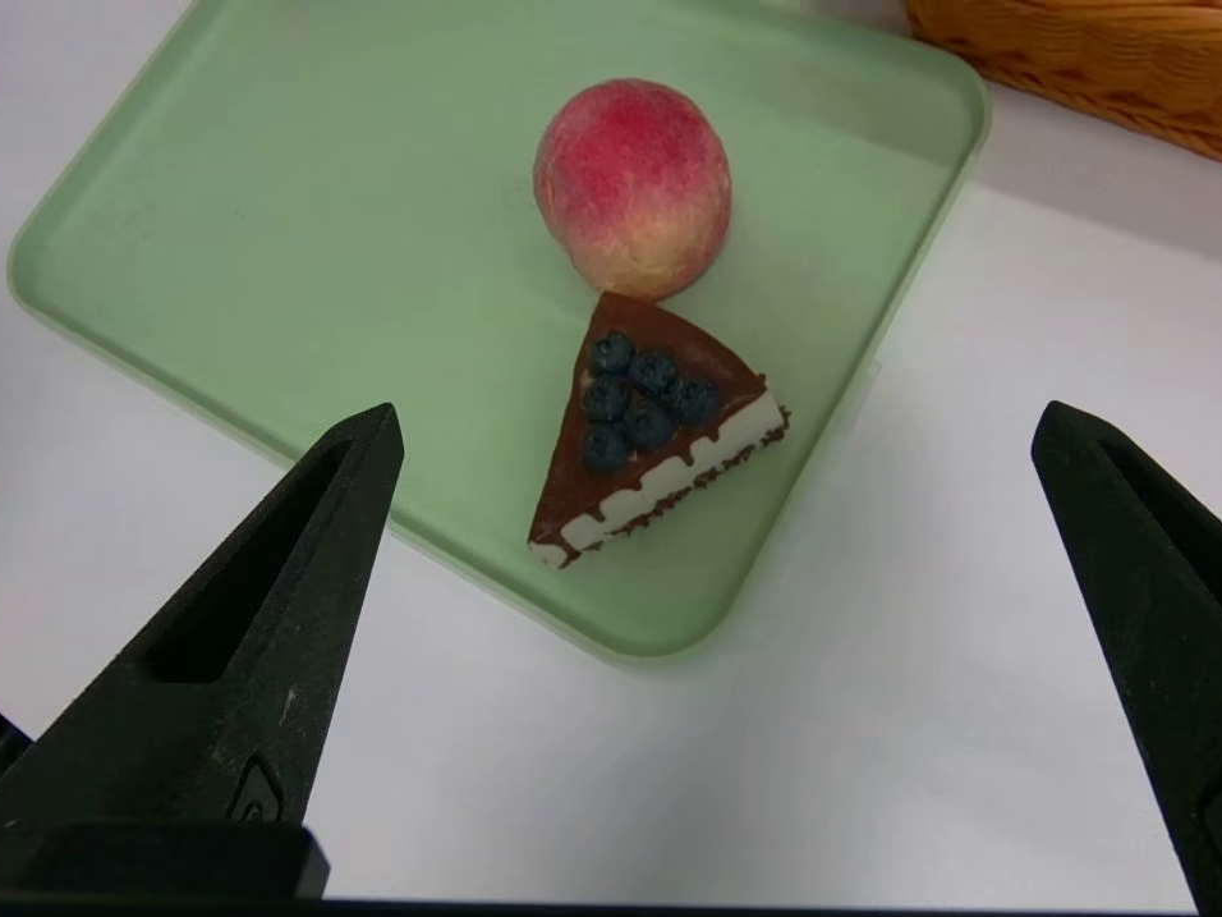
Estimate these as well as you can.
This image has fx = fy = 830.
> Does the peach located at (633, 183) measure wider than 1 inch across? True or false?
True.
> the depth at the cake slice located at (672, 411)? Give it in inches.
10.4 inches, roughly.
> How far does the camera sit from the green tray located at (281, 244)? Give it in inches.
I'd estimate 14.6 inches.
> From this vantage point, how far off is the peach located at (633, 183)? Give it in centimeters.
The peach located at (633, 183) sits about 27.0 centimeters away.
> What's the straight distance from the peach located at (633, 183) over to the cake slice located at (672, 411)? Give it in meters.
It comes to 0.076 meters.
